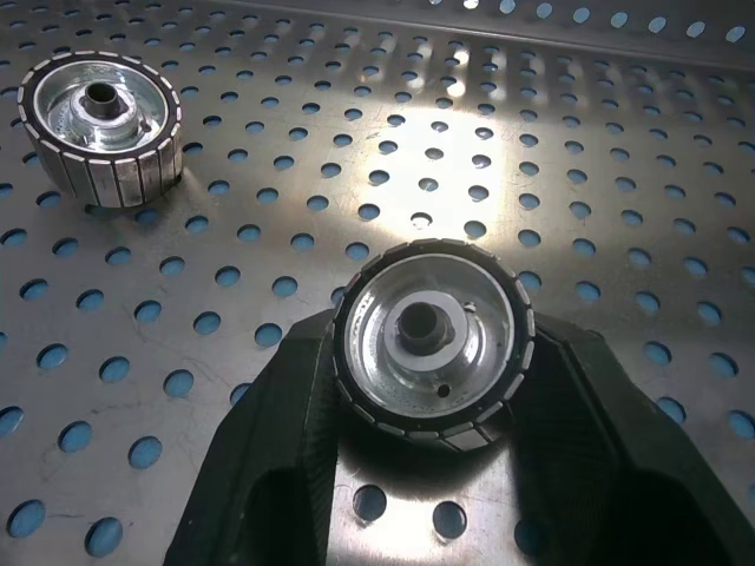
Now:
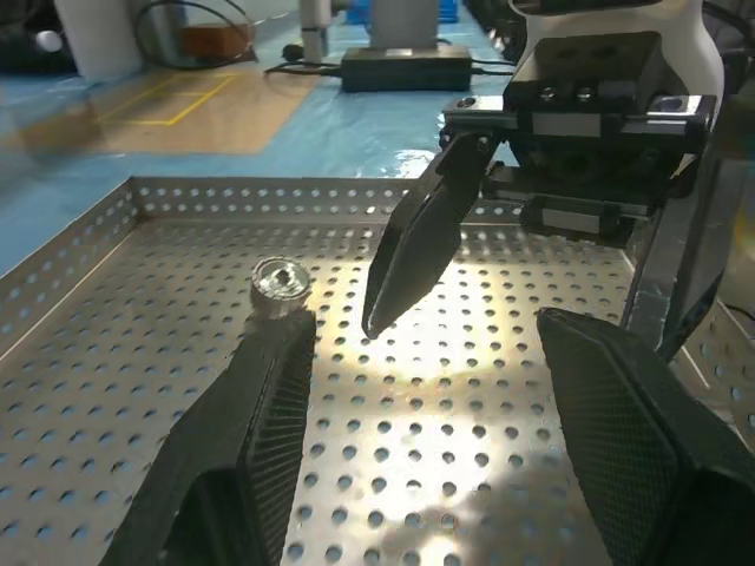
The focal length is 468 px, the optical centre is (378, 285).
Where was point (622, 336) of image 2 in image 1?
on the gripper
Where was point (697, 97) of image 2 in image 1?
out of view
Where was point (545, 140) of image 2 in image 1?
out of view
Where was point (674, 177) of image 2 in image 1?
out of view
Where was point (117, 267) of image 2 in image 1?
out of view
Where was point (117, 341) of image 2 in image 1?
out of view
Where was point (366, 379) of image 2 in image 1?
hidden
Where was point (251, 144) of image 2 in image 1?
out of view
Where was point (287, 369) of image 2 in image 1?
on the gripper
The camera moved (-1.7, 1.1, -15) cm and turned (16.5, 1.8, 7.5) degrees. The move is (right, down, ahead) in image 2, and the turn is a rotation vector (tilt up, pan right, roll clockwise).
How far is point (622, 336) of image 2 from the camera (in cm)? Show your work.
Match in image 1: it moves with the camera, so can't triangulate
Estimated depth ≈ 8.1 cm
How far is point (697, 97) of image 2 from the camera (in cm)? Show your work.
Match in image 1: out of view, so can't triangulate
Estimated depth ≈ 12.4 cm
